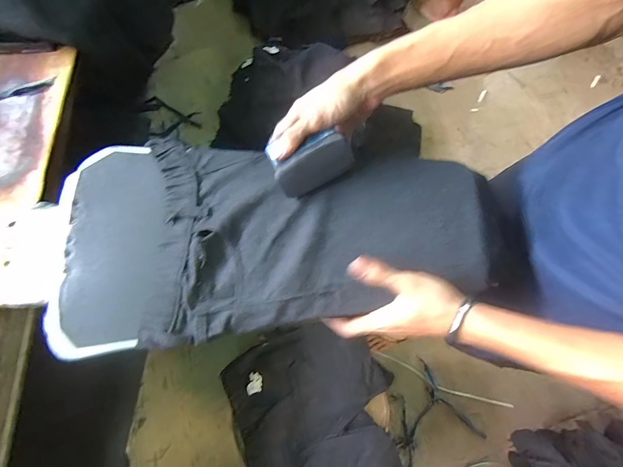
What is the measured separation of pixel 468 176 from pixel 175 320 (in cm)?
39.6

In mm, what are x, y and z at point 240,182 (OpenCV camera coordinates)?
(-89, -64, 441)

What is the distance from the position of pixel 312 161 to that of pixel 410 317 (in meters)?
0.202

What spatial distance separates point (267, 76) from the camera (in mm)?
951

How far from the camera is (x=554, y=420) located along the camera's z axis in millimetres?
1079

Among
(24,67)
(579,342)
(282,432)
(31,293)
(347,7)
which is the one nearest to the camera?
(579,342)

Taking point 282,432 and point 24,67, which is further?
point 282,432

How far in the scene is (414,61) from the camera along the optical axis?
366mm

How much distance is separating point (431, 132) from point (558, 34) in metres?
1.110

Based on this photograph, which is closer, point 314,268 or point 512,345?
point 512,345

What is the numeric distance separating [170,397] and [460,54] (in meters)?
1.158

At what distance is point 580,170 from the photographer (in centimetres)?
42.0

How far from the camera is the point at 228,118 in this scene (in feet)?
3.084

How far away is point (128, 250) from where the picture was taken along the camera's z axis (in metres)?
0.411

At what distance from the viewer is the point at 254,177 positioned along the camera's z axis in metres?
0.444

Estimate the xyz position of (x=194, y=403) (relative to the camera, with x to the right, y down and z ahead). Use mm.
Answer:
(-369, 537, 1088)

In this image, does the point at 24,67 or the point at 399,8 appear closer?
the point at 24,67

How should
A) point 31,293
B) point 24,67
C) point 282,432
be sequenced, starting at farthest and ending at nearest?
point 282,432 → point 24,67 → point 31,293

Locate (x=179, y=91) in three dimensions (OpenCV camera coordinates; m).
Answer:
(-0.527, -0.567, 1.402)

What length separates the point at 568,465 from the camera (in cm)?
70.4

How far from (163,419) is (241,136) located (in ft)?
2.902

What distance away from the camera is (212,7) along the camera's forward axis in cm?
155.3

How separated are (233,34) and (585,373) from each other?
5.407ft
